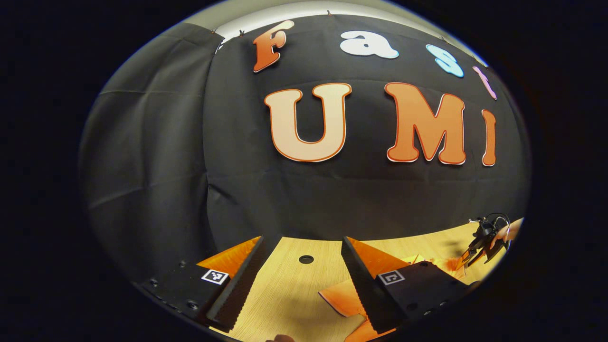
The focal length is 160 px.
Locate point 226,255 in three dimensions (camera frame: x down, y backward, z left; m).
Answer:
(0.075, -0.097, 0.064)

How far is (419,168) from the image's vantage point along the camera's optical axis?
432 millimetres

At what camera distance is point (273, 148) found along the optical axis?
0.607 m

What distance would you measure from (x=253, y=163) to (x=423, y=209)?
755mm

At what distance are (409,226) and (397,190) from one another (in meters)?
0.220

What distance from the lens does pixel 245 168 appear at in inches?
23.76

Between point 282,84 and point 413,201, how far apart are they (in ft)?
2.428

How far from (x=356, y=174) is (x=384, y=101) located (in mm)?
310

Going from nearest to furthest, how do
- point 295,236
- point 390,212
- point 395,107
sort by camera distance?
1. point 395,107
2. point 390,212
3. point 295,236

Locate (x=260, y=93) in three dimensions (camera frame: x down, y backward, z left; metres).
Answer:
(-0.403, -0.554, 0.190)

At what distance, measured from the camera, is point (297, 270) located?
1.423 ft

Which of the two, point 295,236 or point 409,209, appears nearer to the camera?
point 409,209

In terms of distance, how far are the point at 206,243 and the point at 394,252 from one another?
2.618 ft

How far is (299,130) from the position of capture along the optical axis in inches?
21.28

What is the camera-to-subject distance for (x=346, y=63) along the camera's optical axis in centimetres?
39.6

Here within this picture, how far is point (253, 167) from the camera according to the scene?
615 mm

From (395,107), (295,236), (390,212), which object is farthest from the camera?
(295,236)

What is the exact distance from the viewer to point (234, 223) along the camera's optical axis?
24.21 inches

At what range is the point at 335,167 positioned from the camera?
53.6cm

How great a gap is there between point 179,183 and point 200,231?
249 mm

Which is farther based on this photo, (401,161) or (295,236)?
(295,236)

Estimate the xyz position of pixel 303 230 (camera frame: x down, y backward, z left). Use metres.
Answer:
(0.286, -0.651, 0.000)
